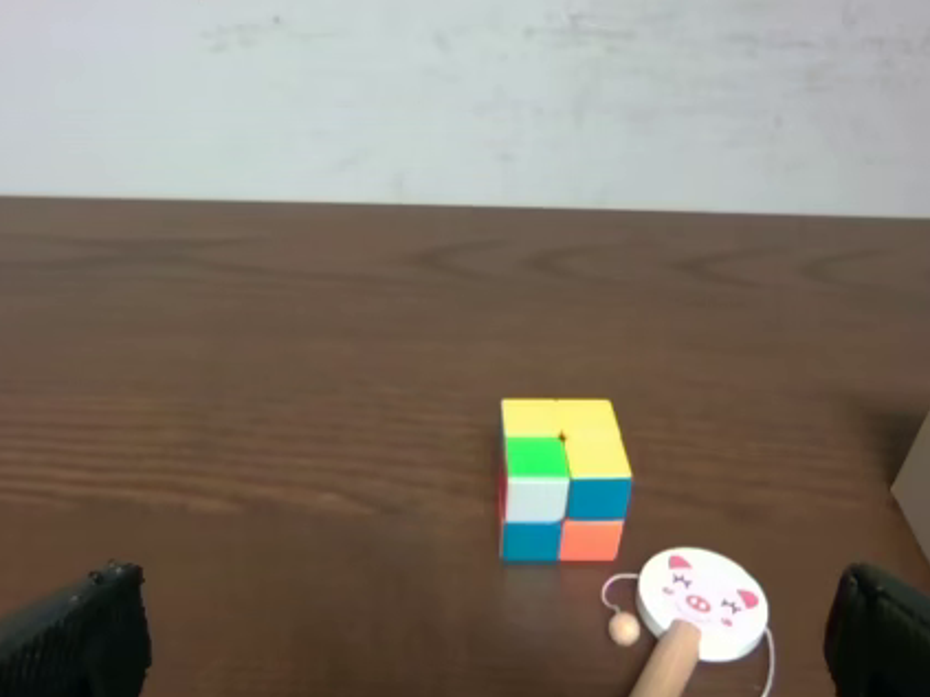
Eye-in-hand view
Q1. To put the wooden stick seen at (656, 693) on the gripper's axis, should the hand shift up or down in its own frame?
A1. down

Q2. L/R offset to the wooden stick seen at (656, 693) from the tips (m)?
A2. 0.061 m right

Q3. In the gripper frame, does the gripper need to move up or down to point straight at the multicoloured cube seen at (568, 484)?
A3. down

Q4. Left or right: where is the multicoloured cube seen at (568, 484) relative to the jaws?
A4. right

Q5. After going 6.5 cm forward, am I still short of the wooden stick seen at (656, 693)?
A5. yep

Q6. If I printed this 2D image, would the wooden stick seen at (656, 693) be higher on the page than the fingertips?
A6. nope

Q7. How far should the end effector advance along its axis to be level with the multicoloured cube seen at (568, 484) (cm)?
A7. ~15.8 cm

